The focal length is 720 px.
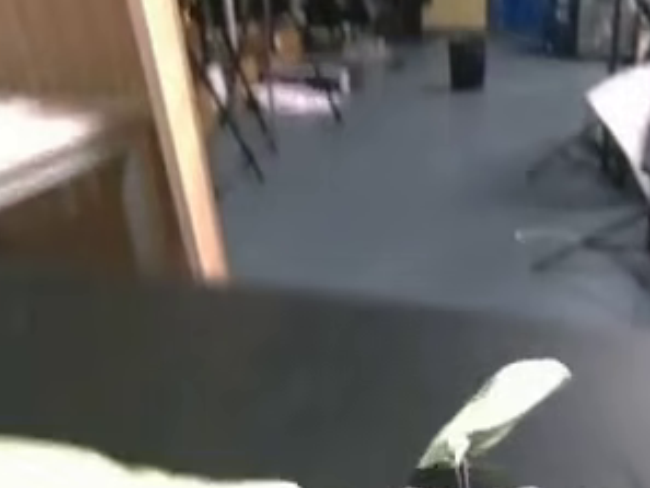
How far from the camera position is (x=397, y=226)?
2.783 m

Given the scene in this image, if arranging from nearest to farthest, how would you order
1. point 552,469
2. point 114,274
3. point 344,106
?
point 552,469, point 114,274, point 344,106

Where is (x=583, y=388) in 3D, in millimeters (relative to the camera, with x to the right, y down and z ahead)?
(139, 77, 370)

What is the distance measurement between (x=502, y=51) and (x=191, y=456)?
21.255 ft

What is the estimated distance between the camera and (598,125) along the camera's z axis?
358.3 centimetres

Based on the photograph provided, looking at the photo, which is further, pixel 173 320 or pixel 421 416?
pixel 173 320

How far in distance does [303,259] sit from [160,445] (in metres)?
2.204

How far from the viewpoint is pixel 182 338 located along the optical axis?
1.521 feet

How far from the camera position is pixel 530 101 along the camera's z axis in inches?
180.04

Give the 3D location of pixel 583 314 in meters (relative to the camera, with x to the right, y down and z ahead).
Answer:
(0.743, 0.200, 1.994)

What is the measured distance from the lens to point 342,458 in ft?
1.122

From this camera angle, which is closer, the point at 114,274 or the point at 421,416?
the point at 421,416

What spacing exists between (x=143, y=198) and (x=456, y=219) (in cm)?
173.5

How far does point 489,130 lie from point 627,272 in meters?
1.879

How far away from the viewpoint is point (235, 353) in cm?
44.1

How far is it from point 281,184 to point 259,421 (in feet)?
9.838

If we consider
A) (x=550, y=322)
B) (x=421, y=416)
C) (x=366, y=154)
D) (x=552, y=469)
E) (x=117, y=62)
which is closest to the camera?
(x=552, y=469)

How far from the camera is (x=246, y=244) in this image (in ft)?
9.009

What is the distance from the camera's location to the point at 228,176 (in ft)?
11.483

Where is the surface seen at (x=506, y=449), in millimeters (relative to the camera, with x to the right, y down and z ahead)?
(87, 99, 333)

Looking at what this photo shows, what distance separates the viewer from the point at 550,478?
312mm

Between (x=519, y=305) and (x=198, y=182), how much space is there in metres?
1.189

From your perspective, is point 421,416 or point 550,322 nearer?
point 421,416
